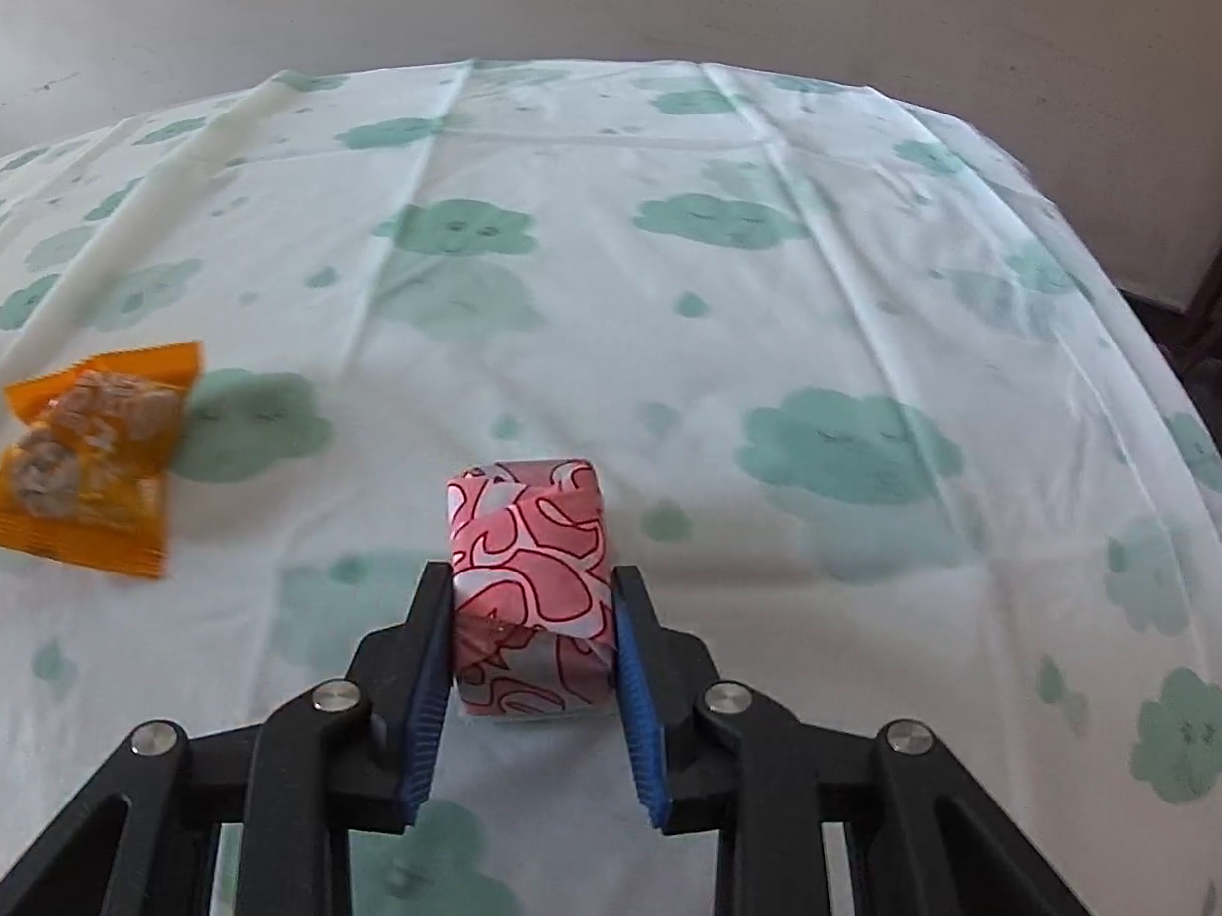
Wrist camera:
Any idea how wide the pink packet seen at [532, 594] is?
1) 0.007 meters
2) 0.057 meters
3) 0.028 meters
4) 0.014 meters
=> 3)
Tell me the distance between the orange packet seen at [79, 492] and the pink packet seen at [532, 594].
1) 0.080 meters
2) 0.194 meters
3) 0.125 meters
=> 3)
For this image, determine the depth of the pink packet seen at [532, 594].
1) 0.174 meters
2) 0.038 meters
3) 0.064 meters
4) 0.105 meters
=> 4)
